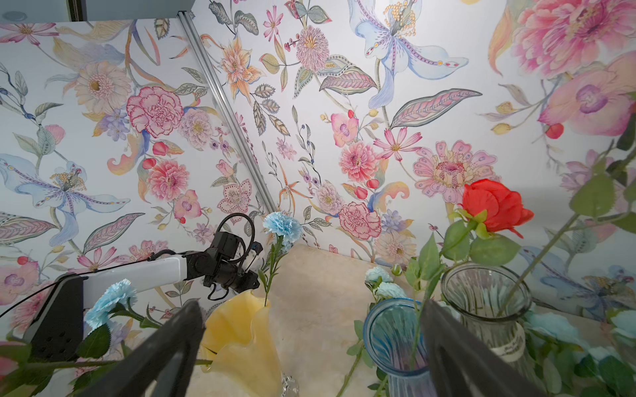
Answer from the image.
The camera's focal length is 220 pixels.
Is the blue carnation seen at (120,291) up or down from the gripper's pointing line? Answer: It's down in the gripper's frame.
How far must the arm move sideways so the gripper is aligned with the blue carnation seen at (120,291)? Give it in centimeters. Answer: 29.9 centimeters to the left, roughly.
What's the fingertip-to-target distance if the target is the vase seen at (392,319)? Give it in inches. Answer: The vase seen at (392,319) is 11.3 inches away.
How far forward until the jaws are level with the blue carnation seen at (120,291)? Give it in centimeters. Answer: About 17.9 centimeters.
